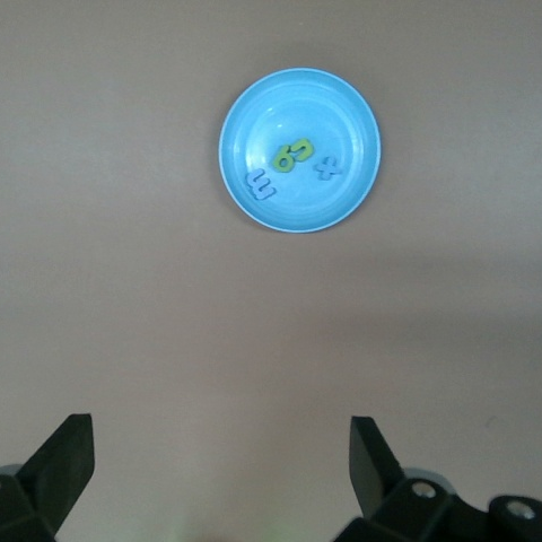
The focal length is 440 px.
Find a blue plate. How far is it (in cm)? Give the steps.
Position in the image: (298, 138)
Edges: (299, 68), (299, 232)
Span in pixels = 232 − 68 = 164 px
True span ≈ 19.9 cm
Distance from the camera = focal length × true span / span in pixels = 440 × 19.9 / 164 = 53.4 cm
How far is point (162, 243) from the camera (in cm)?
59.9
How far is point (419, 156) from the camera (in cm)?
56.1
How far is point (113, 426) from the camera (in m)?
0.650
